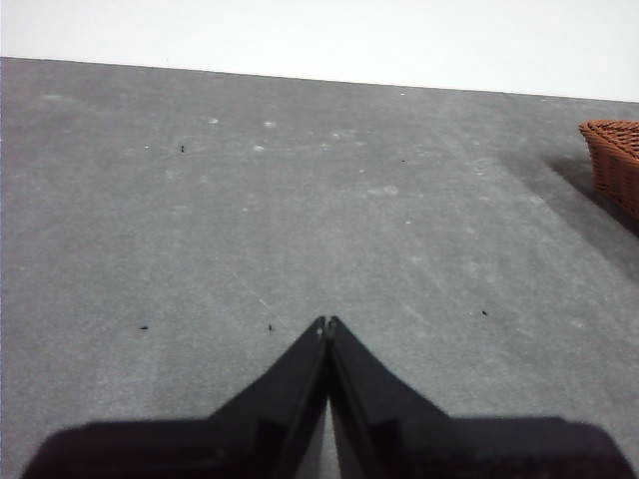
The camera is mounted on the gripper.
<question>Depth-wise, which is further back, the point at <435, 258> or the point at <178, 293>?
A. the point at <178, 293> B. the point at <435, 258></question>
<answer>B.</answer>
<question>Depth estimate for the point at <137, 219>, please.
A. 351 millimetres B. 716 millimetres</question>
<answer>A.</answer>
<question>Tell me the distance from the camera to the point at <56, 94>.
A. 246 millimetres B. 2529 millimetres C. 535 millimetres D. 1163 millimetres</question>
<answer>C.</answer>
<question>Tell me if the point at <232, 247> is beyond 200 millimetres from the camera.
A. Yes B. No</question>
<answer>A.</answer>
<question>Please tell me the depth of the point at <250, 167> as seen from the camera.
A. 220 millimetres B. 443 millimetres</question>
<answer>B.</answer>
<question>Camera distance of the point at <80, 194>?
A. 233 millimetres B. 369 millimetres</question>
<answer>B.</answer>
